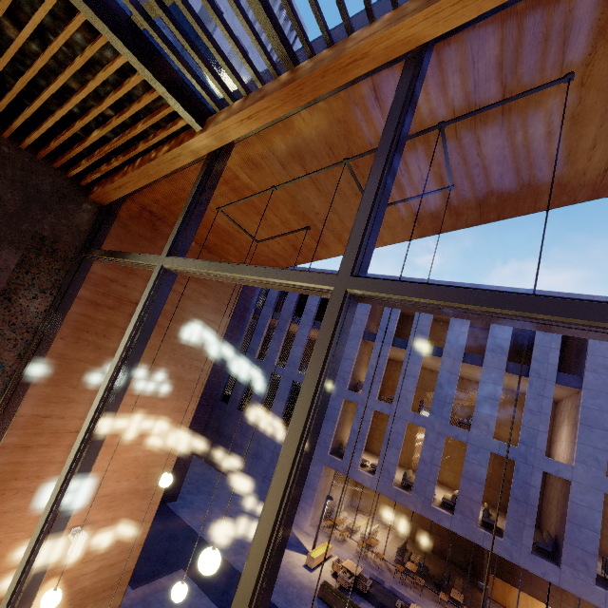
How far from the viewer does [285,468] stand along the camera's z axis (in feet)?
5.31

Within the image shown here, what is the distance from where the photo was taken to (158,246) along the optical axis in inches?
196

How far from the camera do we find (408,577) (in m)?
16.0

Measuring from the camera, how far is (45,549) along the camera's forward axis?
97.5 inches

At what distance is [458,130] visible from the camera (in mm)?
3170

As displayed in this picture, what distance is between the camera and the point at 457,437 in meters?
15.5

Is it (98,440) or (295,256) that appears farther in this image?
(295,256)

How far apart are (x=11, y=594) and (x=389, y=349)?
18.1 m

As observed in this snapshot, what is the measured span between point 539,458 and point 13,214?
19.0 meters

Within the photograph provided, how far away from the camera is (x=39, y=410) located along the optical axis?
157 inches

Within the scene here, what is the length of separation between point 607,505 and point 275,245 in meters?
24.0

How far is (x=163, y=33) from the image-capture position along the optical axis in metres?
2.52

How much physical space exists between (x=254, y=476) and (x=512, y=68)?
74.8 ft

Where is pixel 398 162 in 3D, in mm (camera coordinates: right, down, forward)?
(671, -1002, 2158)

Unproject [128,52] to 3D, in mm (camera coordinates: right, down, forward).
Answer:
(-1427, -2045, 2475)

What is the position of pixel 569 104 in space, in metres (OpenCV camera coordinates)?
(2.49, -1.87, 2.85)

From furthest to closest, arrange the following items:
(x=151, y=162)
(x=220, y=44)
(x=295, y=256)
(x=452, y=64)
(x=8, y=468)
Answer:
(x=220, y=44)
(x=295, y=256)
(x=8, y=468)
(x=151, y=162)
(x=452, y=64)

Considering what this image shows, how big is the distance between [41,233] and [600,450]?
19.6 m

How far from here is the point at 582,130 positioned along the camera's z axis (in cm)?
309

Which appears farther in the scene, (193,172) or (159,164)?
(193,172)

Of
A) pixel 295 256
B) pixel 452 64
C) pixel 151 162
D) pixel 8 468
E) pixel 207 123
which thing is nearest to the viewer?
pixel 452 64

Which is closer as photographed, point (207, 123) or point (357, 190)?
point (207, 123)

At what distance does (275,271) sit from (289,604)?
49.8ft
